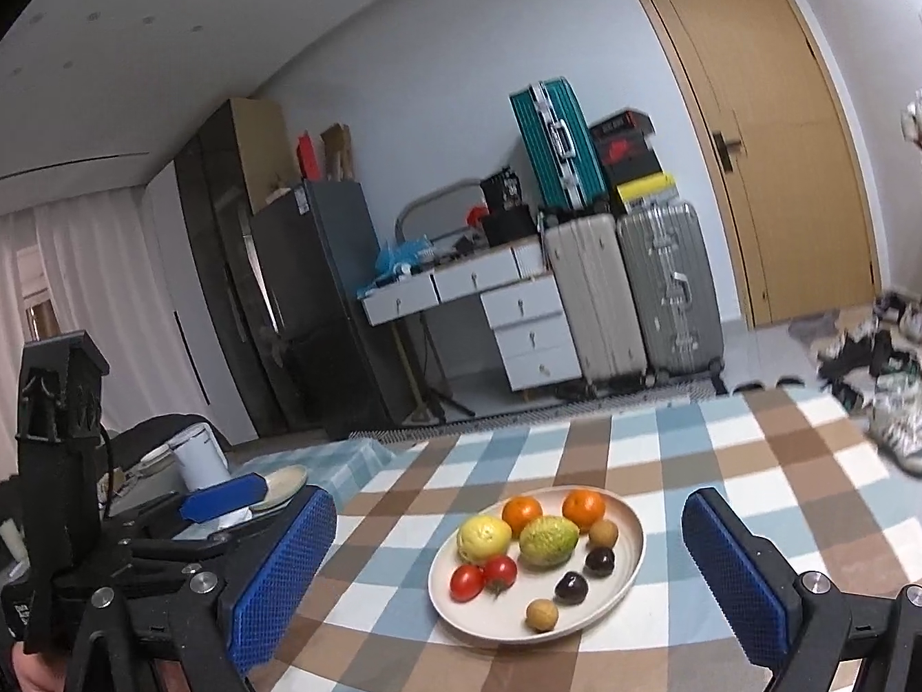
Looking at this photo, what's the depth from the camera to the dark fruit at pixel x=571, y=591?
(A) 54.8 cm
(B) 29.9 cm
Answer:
B
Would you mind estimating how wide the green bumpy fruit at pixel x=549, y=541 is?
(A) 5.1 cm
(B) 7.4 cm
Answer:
A
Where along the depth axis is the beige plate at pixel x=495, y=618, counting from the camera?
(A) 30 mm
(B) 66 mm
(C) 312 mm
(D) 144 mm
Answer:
C
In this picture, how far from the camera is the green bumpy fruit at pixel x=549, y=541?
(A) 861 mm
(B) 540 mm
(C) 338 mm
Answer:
C
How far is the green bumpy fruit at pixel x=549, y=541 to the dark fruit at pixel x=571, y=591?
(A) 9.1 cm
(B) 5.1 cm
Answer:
B
